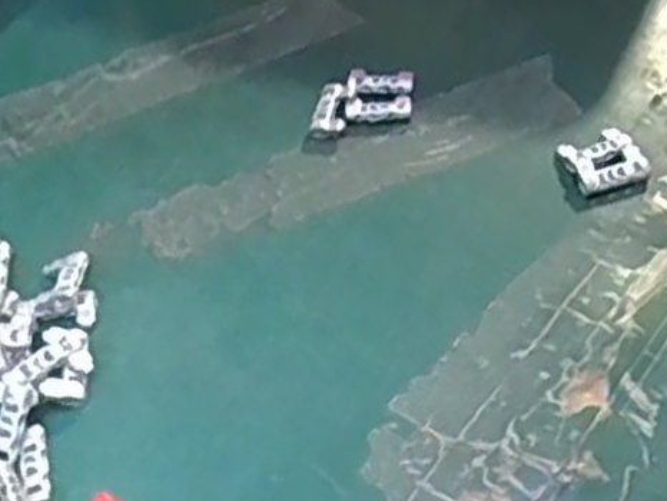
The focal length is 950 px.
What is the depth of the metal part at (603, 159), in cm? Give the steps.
Edges: (567, 176), (641, 151)
Physical span ≈ 3.3 cm
Apparent span = √((641 - 567)² + (176 - 151)²) = 78 px
Distance from the camera = focal length · physical span / apparent span = 950 · 3.3 / 78 = 40.2 cm
